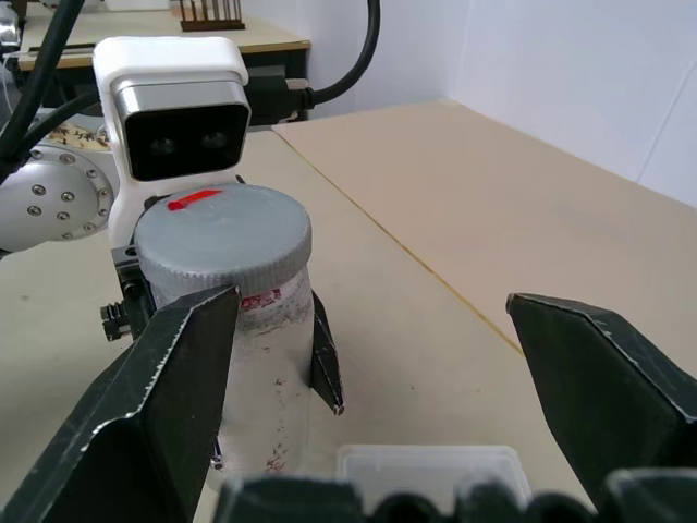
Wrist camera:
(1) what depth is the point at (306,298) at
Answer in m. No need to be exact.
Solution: 0.14 m
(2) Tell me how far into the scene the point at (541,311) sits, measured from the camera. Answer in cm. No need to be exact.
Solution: 9 cm
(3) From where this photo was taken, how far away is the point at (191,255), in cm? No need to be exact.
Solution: 12 cm
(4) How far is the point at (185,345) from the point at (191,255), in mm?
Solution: 51 mm
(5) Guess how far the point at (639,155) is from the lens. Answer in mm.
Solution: 607 mm
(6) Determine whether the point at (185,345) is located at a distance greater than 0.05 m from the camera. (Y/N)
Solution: Y
